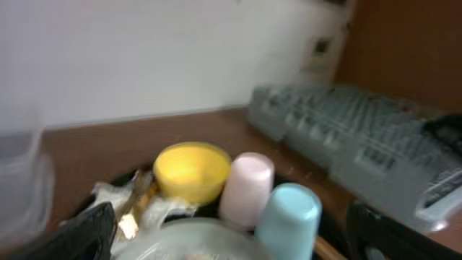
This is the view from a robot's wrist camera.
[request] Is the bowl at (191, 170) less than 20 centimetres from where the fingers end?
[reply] No.
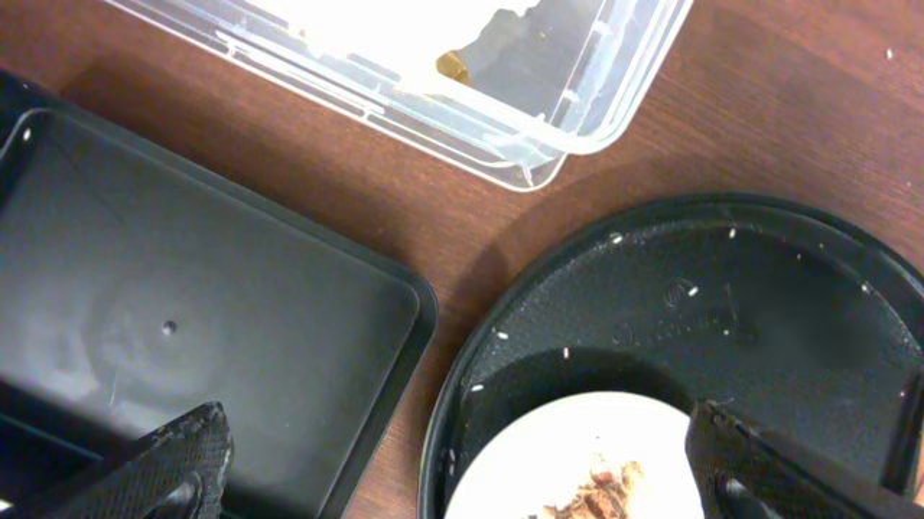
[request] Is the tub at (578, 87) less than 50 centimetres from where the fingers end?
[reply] Yes.
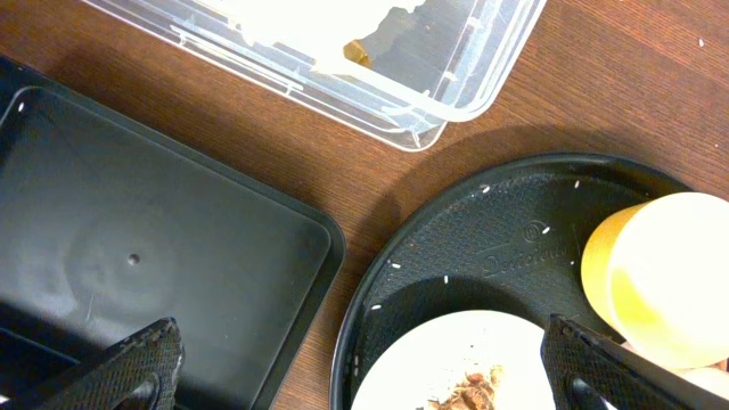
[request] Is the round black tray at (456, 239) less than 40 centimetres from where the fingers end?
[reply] Yes.
